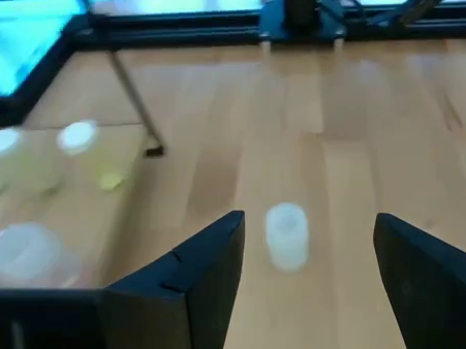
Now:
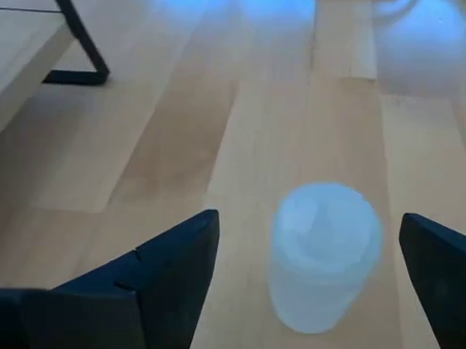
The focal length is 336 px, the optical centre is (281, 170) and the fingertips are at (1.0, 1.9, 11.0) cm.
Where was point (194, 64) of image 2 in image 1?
[214, 132]
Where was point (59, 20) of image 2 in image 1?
[143, 127]
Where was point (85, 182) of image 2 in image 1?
[168, 213]
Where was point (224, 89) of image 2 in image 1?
[233, 147]
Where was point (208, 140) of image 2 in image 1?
[229, 182]
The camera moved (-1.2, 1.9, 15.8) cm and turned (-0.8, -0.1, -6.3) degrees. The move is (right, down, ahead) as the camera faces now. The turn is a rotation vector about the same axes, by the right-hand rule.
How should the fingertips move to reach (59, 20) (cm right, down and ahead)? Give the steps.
Match in image 1: (143, 127)
Lens distortion: small
Corrected for the turn = (143, 127) rotated by (0.8, 0.1, 6.3) degrees = (149, 107)
Disparity in x = 149 - 59 = 90 px
Pixels from centre = 149 - 281 = -132 px
Depth = (focal length * move right - pixels from centre * move ahead) / disparity = (336 * (-1.2) - (-132) * 15.8) / 90 = (-403.2 - (-2085.6)) / 90 = 1682.4 / 90 = 18.7 cm
Right of the camera: about -12.5 cm
Down from the camera: about -8.6 cm
From the fingertips = (right, down, depth) - fingertips = (-12.5, -8.6, 18.7) - (1.0, 1.9, 11.0) = (-13.5, -10.5, 7.7) cm
Between the fingers? no
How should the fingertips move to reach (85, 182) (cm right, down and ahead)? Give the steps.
Match in image 1: (168, 213)
Lens distortion: small
Corrected for the turn = (168, 213) rotated by (0.8, 0.1, 6.3) degrees = (165, 196)
Disparity in x = 165 - 85 = 80 px
Pixels from centre = 165 - 281 = -116 px
Depth = (focal length * move right - pixels from centre * move ahead) / disparity = (336 * (-1.2) - (-116) * 15.8) / 80 = (-403.2 - (-1832.8)) / 80 = 1429.6 / 80 = 17.9 cm
Right of the camera: about -10.6 cm
Down from the camera: about 0.6 cm
From the fingertips = (right, down, depth) - fingertips = (-10.6, 0.6, 17.9) - (1.0, 1.9, 11.0) = (-11.6, -1.3, 6.9) cm
Between the fingers? no
